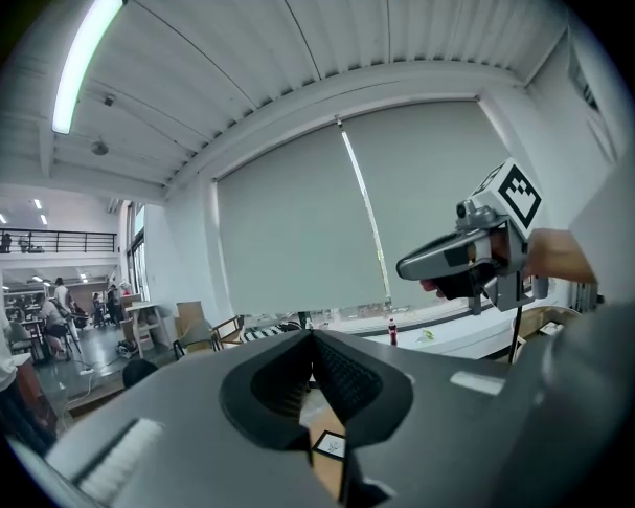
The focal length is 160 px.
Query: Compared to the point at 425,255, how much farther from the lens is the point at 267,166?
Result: The point at 267,166 is 1.45 m farther back.
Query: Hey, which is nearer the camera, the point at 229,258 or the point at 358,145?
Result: The point at 358,145 is closer.
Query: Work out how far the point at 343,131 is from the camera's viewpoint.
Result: Roughly 1.36 m from the viewpoint.
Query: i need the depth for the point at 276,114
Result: 1.27 m or so.
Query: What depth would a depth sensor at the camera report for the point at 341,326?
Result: 1.62 m, roughly.
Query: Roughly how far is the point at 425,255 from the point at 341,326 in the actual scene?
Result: Approximately 1.68 m.
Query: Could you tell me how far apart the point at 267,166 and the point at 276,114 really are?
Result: roughly 0.56 m
